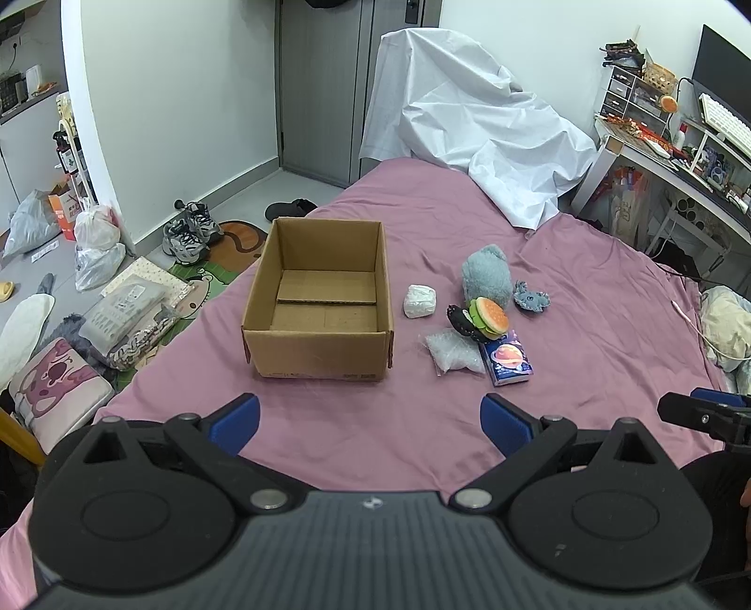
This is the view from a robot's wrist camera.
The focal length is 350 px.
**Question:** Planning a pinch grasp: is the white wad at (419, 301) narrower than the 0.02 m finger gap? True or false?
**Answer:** False.

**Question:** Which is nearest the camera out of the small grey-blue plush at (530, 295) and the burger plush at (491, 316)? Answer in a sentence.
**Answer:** In the comparison between the small grey-blue plush at (530, 295) and the burger plush at (491, 316), the closer to the camera is the burger plush.

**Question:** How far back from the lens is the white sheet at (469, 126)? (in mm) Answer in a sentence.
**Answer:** Looking through the camera, the white sheet at (469, 126) is about 825 mm away.

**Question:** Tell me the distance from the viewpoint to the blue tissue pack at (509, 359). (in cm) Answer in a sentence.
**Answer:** The blue tissue pack at (509, 359) appears at a camera distance of 40.2 cm.

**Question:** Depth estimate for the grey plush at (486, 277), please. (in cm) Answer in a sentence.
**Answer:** The grey plush at (486, 277) appears at a camera distance of 44.0 cm.

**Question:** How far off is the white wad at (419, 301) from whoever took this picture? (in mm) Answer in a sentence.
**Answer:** Relative to the camera, the white wad at (419, 301) sits at a depth of 460 mm.

